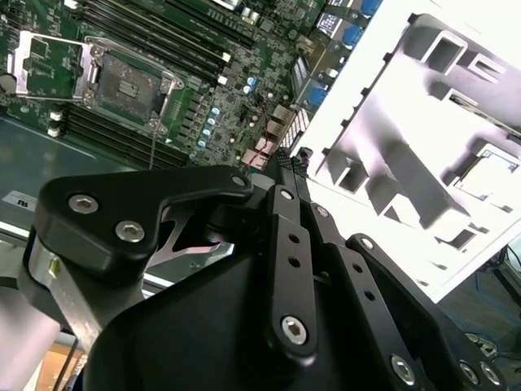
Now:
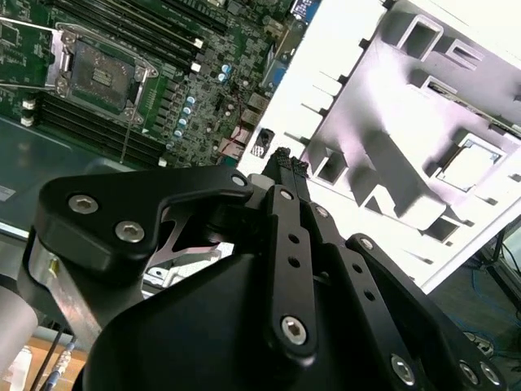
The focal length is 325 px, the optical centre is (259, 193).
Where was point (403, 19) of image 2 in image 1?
[427, 34]
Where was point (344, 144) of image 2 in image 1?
[363, 154]
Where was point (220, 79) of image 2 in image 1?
[245, 91]
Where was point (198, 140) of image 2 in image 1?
[220, 150]
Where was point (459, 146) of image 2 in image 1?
[477, 156]
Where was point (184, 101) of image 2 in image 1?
[208, 112]
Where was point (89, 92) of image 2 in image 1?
[115, 103]
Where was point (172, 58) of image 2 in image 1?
[199, 70]
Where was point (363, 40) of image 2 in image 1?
[387, 54]
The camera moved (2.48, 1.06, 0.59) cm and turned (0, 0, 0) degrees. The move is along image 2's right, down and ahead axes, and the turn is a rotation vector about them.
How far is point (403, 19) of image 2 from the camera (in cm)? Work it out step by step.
Same point in image 1: (427, 34)
Lens distortion: small
Without the rotation = (427, 34) rotated by (0, 0, 0) degrees = (427, 34)
Shift in x = 427 - 403 = 24 px
Pixels from centre = 427 - 259 = 168 px
Depth = (focal length · move right - pixels from centre · move ahead) / shift = (325 · 2.48 - 168 · 0.59) / 24 = (806 - 99.12) / 24 = 706.88 / 24 = 29.5 cm
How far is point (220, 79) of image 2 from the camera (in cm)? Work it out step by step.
Same point in image 1: (245, 91)
Lens distortion: small
Without the rotation = (245, 91) rotated by (0, 0, 0) degrees = (245, 91)
Shift in x = 245 - 220 = 25 px
Pixels from centre = 245 - 259 = -14 px
Depth = (focal length · move right - pixels from centre · move ahead) / shift = (325 · 2.48 - (-14) · 0.59) / 25 = (806 - (-8.26)) / 25 = 814.26 / 25 = 32.6 cm
